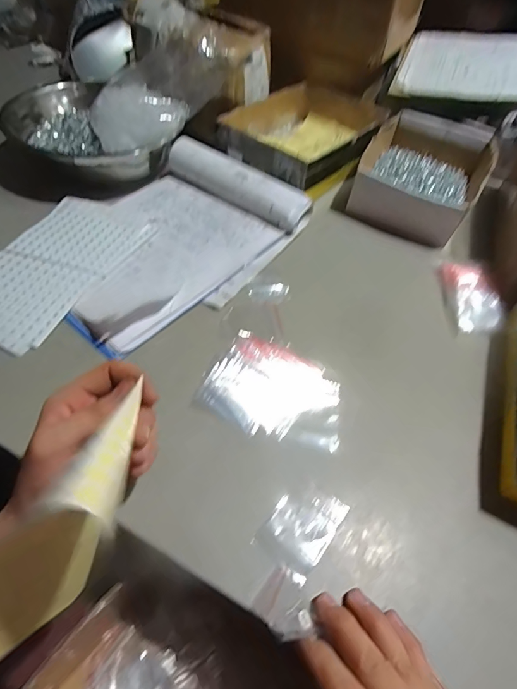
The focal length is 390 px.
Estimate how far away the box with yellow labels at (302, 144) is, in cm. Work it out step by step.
Endpoints: (216, 123), (383, 123)
Actual size ≈ 26.8 cm
Apparent size = 383 − 216 = 167 px
Distance = focal length × actual size ÷ apparent size = 390 × 26.8 ÷ 167 = 62.6 cm
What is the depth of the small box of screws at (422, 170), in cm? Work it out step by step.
Endpoints: (444, 118), (399, 236)
Actual size ≈ 19.6 cm
Apparent size = √((444 − 399)² + (236 − 118)²) = 126 px
Distance = focal length × actual size ÷ apparent size = 390 × 19.6 ÷ 126 = 60.7 cm
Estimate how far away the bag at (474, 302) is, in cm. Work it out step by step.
Endpoints: (453, 262), (486, 334)
Actual size ≈ 9.7 cm
Apparent size = √((486 − 453)² + (334 − 262)²) = 79 px
Distance = focal length × actual size ÷ apparent size = 390 × 9.7 ÷ 79 = 47.9 cm
